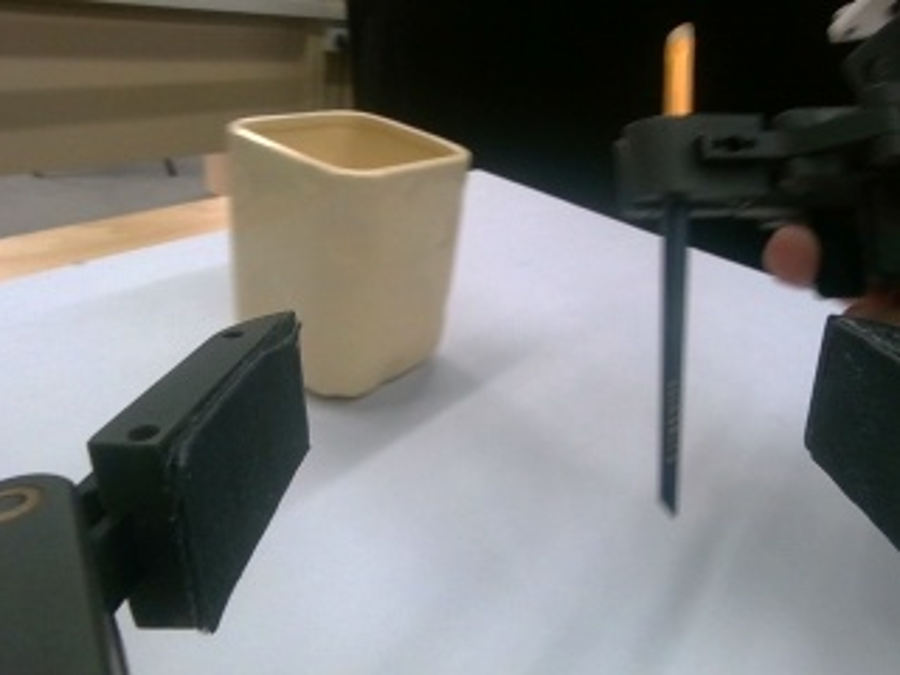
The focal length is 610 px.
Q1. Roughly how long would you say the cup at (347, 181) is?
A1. Approx. 13.9 cm

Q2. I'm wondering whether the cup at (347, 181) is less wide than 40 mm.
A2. No

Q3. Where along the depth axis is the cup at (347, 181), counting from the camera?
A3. Approx. 22.3 cm

